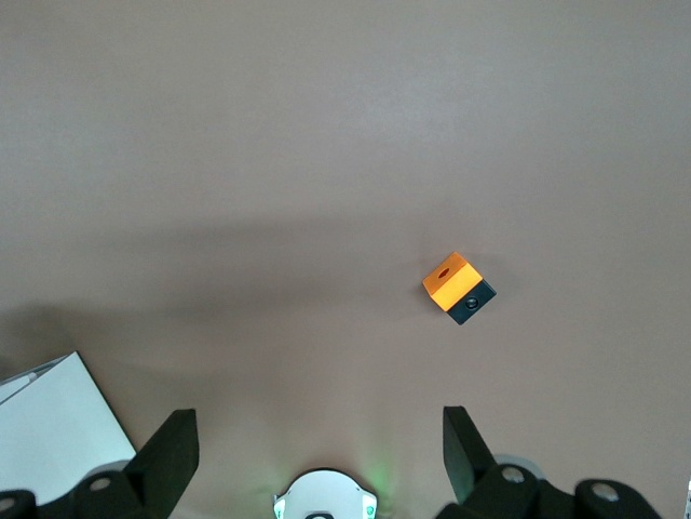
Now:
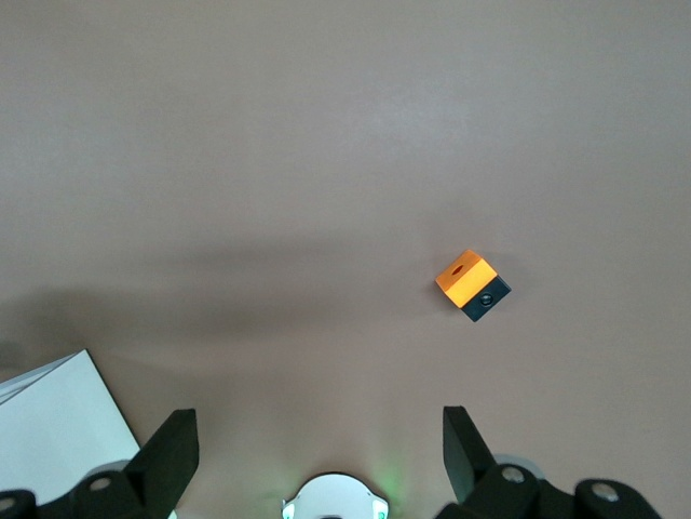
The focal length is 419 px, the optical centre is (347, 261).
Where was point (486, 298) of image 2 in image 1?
[471, 302]
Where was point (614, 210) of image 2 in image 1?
[601, 212]
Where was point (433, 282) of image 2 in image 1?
[420, 284]
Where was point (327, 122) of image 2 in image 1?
[313, 125]
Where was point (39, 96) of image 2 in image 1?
[20, 99]
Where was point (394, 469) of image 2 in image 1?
[383, 465]
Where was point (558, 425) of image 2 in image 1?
[543, 422]
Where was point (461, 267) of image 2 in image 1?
[447, 270]
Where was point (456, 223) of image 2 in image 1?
[443, 225]
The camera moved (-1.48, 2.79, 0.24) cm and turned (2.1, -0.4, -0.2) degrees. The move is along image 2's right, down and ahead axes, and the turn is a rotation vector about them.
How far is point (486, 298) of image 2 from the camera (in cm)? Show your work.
Match in image 1: (471, 302)
Lens distortion: small
Corrected for the turn = (471, 302) rotated by (-2.1, 0.4, 0.2) degrees = (475, 318)
Disparity in y = 318 - 298 = 20 px
Pixels from centre = 318 - 261 = 57 px
Depth = (focal length * move down - pixels from centre * move ahead) / disparity = (419 * 2.79 - 57 * 0.24) / 20 = (1169.01 - 13.68) / 20 = 1155.33 / 20 = 57.8 cm
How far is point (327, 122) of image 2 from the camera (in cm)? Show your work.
Match in image 1: (313, 125)
Lens distortion: small
Corrected for the turn = (313, 125) rotated by (-2.1, 0.4, 0.2) degrees = (317, 142)
Disparity in y = 142 - 122 = 20 px
Pixels from centre = 142 - 261 = -119 px
Depth = (focal length * move down - pixels from centre * move ahead) / disparity = (419 * 2.79 - (-119) * 0.24) / 20 = (1169.01 - (-28.56)) / 20 = 1197.57 / 20 = 59.9 cm
